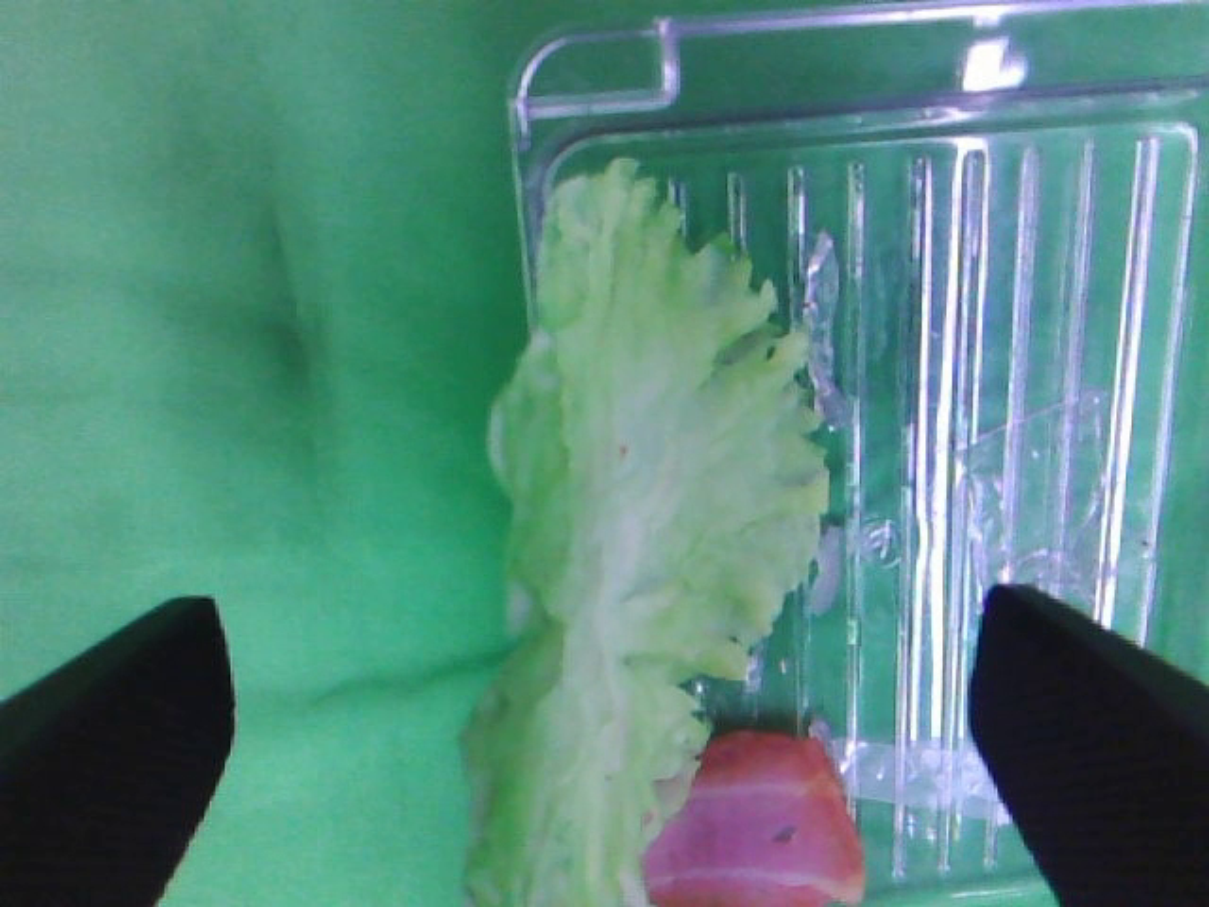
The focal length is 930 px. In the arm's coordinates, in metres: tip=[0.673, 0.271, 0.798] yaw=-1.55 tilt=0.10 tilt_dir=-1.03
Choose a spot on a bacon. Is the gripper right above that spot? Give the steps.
Bacon: at (762, 836)
Spot straight below the gripper: (579, 548)
Error right in the image ≈ 0.042 m
Error up in the image ≈ -0.081 m
Image right, in the arm's axes = (cos(yaw), sin(yaw)) = (cos(-1.55), sin(-1.55)) = (0.021, -1.000)
Image up, in the arm's axes = (-sin(yaw), cos(yaw)) = (1.000, 0.021)
Move = error right × image right + error up × image up = 0.042 × (0.021, -1.000) + (-0.081) × (1.000, 0.021) = (-0.080, -0.044) m
Target = tip + move = (0.673, 0.271) + (-0.080, -0.044) = (0.593, 0.227) m
Distance to move = √((-0.080)² + (-0.044)²) = 0.091 m
Lined up (within 0.02 m)? 0.091 ≥ 0.02, so no
